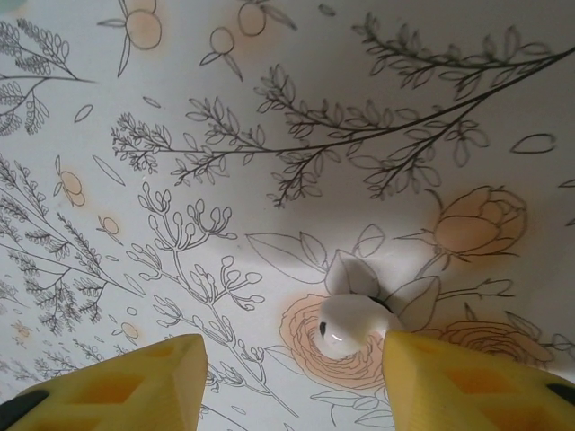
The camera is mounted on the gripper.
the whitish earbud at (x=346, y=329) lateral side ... Right.
